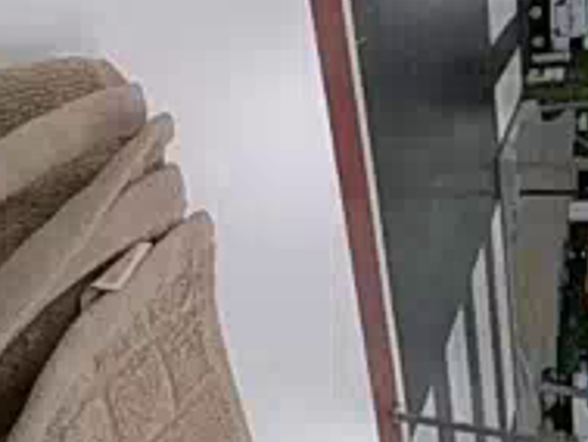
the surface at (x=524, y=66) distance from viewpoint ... 8.3 m
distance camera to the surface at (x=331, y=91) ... 2.9 m
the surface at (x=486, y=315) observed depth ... 5.8 m
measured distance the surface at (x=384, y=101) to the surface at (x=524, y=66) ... 5.5 m
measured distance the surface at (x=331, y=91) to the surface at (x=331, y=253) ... 2.4 m
